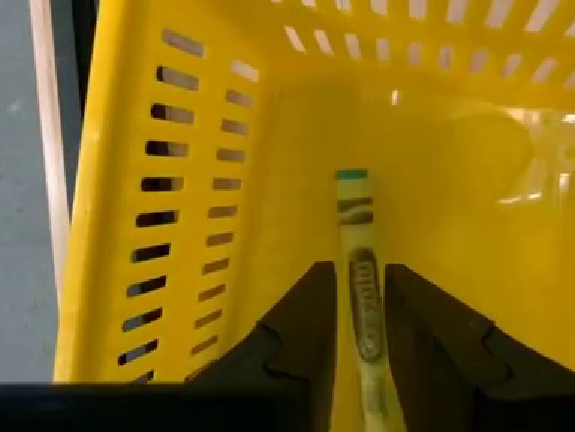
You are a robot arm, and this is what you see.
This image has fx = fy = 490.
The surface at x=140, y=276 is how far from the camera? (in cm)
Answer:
It's 9.9 cm away.
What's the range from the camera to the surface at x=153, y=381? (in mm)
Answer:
Estimated at 111 mm.
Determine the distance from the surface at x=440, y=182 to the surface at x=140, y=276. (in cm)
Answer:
They're about 7.3 cm apart.
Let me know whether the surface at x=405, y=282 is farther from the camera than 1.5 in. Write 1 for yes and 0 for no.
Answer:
1
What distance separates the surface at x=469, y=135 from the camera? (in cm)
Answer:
Somewhere near 11.6 cm.
